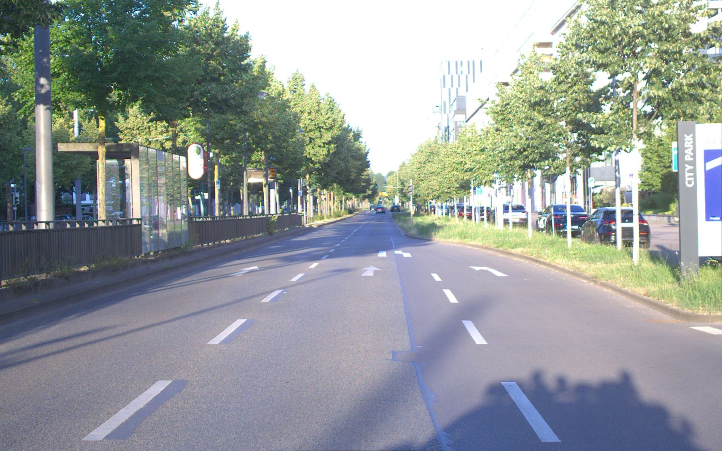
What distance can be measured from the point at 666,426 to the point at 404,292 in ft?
43.5

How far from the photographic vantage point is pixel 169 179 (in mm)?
32459

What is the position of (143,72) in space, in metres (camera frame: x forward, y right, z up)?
(27.78, -4.63, 3.17)

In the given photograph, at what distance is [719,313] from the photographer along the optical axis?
17.4 meters

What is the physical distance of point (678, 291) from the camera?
1992 centimetres

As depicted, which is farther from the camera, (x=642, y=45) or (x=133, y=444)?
(x=642, y=45)

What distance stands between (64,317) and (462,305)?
19.2ft

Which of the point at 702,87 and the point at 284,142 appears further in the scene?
the point at 284,142

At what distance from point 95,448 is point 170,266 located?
804 inches

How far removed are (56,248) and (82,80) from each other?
287 inches

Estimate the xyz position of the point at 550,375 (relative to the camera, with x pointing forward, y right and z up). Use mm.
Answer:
(11609, 1731, -1382)

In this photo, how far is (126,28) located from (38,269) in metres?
8.67

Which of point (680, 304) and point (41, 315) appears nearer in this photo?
point (41, 315)

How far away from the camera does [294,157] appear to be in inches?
2769

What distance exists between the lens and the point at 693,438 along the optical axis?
8.52 m

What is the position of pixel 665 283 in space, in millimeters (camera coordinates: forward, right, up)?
(22420, 5335, -1083)

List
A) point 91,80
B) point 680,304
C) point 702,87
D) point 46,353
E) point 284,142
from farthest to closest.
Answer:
point 284,142 → point 91,80 → point 702,87 → point 680,304 → point 46,353

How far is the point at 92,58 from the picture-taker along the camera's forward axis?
2723 centimetres

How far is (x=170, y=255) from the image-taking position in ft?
103

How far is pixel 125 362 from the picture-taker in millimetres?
12338

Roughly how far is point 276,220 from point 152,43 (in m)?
33.6

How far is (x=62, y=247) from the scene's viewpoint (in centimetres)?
2198

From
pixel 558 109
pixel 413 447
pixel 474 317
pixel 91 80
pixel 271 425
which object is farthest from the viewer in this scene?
pixel 558 109
